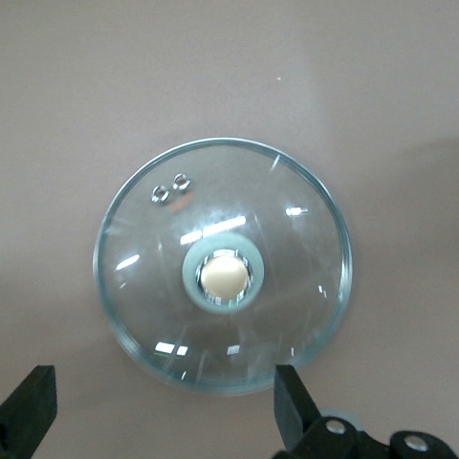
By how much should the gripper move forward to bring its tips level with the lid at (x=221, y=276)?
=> approximately 5.9 inches
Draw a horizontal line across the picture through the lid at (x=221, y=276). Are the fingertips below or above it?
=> below
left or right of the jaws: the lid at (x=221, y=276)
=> right
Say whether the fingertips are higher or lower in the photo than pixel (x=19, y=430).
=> higher
